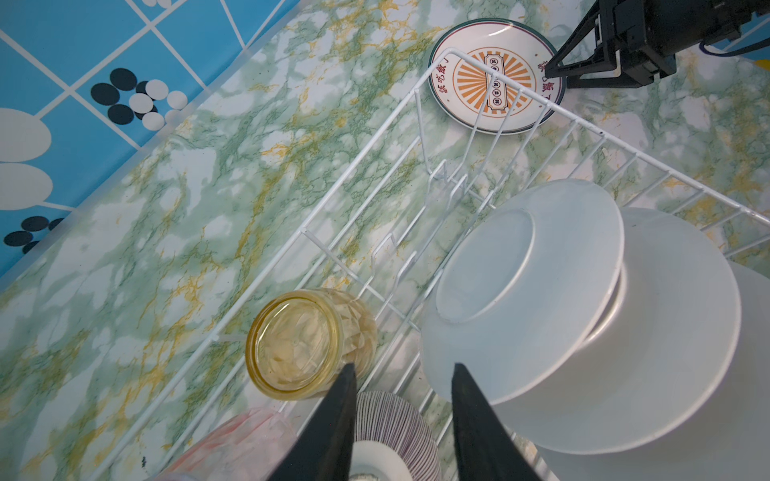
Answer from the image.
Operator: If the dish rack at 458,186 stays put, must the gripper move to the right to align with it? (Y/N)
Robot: Y
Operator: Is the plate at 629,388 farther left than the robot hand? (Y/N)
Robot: N
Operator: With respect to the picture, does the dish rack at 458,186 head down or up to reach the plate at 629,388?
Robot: down
